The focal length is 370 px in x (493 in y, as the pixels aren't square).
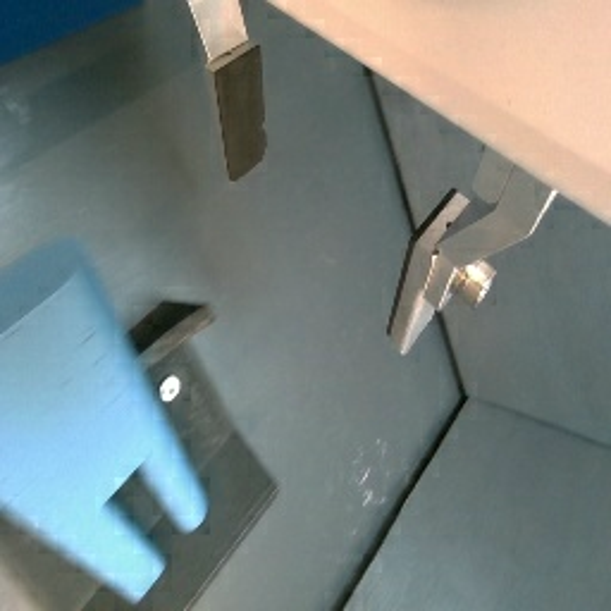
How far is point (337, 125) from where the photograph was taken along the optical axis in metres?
0.29

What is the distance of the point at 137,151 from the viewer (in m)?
0.21

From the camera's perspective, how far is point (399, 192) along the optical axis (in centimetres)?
32.9

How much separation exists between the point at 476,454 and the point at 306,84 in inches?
11.45

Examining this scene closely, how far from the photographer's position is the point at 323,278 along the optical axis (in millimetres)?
285

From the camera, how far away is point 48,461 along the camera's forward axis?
0.388ft

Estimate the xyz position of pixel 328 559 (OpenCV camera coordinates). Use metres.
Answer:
(0.024, 0.151, 0.293)

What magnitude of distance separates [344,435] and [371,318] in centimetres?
7.5

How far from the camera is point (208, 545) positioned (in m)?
0.21

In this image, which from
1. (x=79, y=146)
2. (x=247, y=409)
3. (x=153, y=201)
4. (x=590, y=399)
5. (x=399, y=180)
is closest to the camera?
(x=79, y=146)

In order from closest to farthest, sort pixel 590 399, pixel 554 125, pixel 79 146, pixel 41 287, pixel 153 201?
pixel 554 125 → pixel 41 287 → pixel 79 146 → pixel 153 201 → pixel 590 399

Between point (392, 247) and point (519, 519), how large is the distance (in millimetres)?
214

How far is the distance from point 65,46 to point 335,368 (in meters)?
0.23

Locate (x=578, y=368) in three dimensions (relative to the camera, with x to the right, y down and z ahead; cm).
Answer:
(26.1, 4.4, 34.3)

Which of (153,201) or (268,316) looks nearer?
(153,201)

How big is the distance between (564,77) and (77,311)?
121 millimetres

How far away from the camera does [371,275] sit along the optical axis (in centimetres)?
31.2

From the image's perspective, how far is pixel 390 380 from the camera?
1.072ft

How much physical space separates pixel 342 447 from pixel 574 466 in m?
0.24

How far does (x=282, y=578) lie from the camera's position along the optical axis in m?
0.27

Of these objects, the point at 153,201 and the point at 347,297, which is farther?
the point at 347,297

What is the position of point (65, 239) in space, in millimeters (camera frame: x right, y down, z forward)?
(-121, -26, 193)

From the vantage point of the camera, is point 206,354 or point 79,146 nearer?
point 79,146
